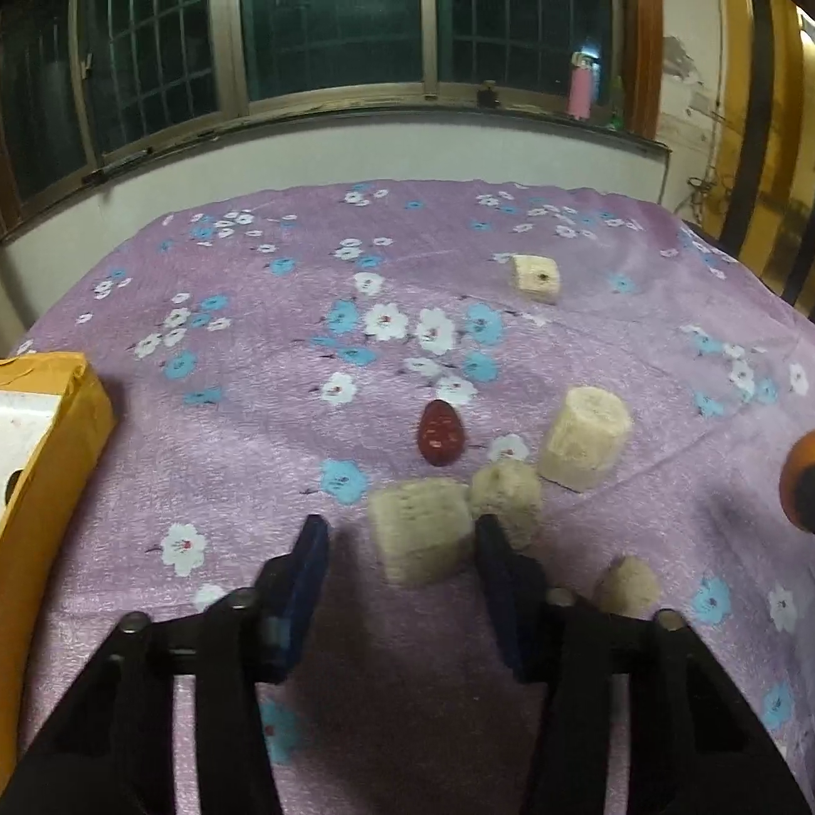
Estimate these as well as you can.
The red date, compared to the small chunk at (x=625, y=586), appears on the left side in the image.
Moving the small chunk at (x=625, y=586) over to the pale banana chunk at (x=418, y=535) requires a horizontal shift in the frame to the left.
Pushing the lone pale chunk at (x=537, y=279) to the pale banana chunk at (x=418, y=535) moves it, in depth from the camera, closer
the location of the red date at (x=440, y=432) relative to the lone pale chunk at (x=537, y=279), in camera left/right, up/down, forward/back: 6.7 centimetres left, 9.1 centimetres down and 6.4 centimetres back
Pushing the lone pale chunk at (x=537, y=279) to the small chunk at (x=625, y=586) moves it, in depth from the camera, closer
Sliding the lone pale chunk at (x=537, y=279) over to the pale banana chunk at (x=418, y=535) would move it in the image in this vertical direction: down.
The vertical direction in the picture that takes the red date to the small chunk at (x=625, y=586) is down.
